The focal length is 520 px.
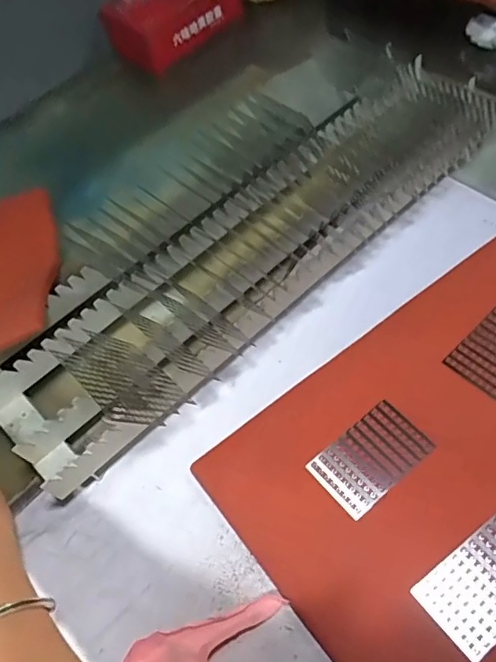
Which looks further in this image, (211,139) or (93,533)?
(211,139)

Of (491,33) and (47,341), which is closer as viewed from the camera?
(47,341)

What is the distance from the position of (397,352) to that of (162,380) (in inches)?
7.99

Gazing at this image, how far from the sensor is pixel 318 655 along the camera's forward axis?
317 millimetres

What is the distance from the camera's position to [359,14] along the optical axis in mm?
789

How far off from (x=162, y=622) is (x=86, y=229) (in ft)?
1.51

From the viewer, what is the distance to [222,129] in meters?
0.72

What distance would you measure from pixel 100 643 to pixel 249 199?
401mm

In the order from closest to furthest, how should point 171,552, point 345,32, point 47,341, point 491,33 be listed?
point 171,552
point 47,341
point 491,33
point 345,32

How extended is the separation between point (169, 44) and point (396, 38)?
1.026ft

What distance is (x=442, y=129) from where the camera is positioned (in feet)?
1.59

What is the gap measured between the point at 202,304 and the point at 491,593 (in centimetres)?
31.8

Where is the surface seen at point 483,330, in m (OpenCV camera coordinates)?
(0.201, 0.000, 0.430)

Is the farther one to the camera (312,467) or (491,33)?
(491,33)

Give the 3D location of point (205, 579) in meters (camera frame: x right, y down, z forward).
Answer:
(-0.032, 0.183, 0.364)

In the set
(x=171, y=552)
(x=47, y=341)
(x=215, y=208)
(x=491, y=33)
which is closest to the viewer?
(x=171, y=552)

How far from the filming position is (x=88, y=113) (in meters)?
0.75

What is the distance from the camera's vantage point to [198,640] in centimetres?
33.6

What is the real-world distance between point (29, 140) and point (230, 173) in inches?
10.35

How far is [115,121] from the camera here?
2.483 feet

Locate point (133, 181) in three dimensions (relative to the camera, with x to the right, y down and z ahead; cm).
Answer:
(-13.8, -17.9, 69.5)

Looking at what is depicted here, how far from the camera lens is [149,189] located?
27.66 inches

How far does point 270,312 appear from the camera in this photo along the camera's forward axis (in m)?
0.45
